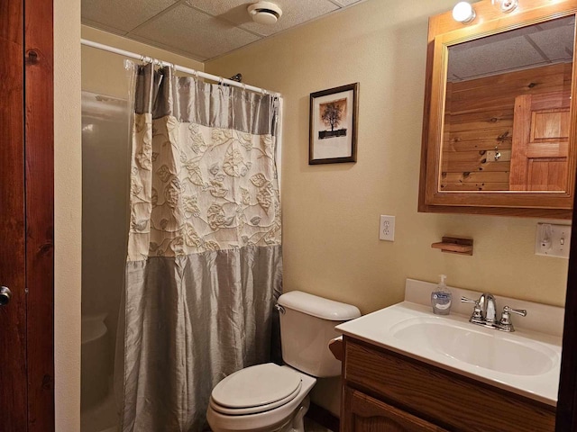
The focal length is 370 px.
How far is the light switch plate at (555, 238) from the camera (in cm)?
130.5
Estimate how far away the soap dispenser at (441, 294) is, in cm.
150.9
